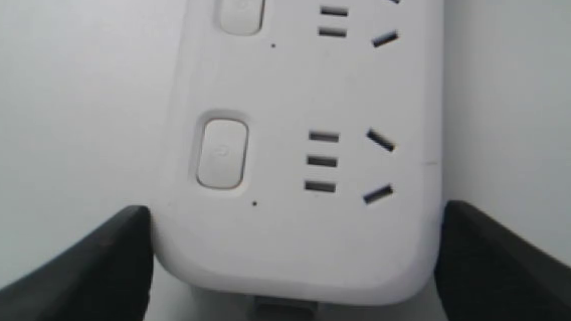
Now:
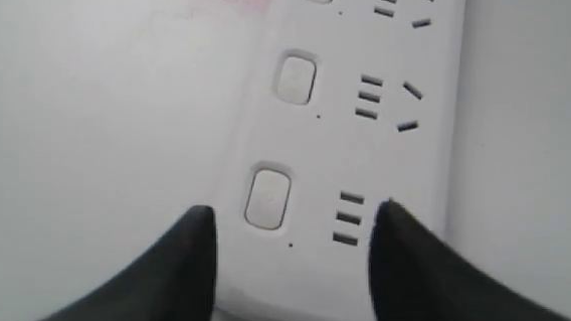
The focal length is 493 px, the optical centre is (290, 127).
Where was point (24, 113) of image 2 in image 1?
out of view
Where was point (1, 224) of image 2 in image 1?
out of view
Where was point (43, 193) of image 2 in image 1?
out of view
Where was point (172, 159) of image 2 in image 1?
[88, 90]
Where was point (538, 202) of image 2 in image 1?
[512, 33]
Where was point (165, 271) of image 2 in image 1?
on the gripper
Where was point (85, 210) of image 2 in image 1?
[6, 167]
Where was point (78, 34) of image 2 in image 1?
out of view
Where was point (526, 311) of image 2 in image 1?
on the gripper
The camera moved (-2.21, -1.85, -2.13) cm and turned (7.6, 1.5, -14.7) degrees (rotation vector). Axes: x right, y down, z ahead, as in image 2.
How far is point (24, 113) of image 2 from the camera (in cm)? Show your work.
Match in image 1: out of view, so can't triangulate
Depth ≈ 17.3 cm
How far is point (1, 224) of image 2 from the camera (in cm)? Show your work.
Match in image 1: out of view, so can't triangulate
Depth ≈ 15.8 cm
